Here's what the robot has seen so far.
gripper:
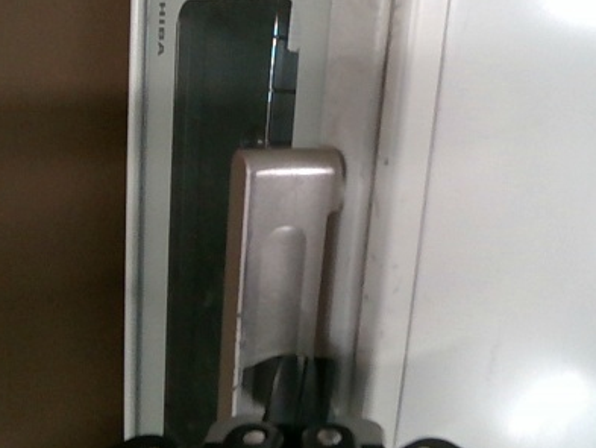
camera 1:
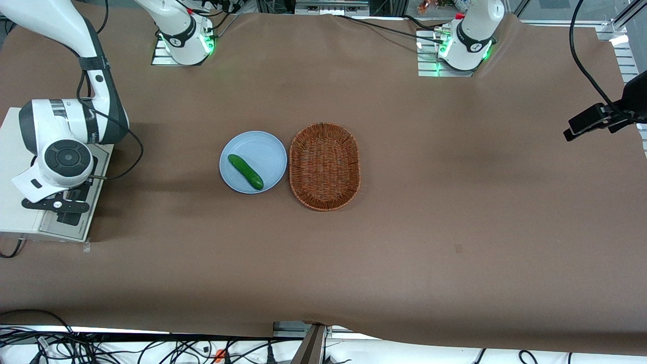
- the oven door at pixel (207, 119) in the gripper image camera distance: 225 millimeters.
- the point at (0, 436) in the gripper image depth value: 322 millimeters.
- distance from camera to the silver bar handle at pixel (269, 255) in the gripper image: 148 millimeters.
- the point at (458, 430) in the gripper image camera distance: 184 millimeters.
